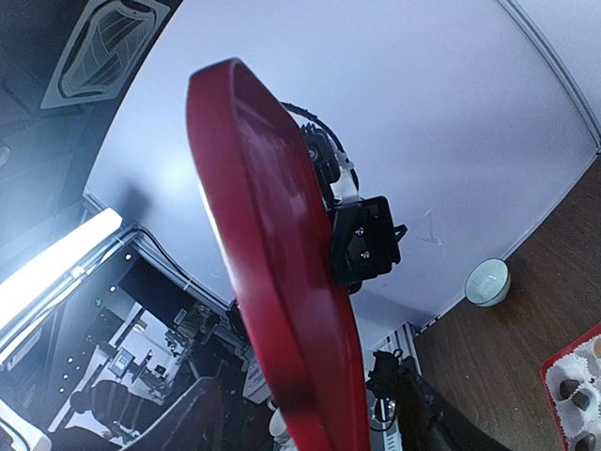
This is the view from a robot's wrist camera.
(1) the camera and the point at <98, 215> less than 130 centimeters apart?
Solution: Yes
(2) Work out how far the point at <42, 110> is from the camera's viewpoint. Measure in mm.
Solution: 1652 millimeters
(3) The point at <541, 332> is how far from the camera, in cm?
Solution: 45.2 centimeters
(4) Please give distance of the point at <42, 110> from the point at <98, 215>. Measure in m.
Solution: 1.951 meters
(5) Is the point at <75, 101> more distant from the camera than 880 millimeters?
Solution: Yes
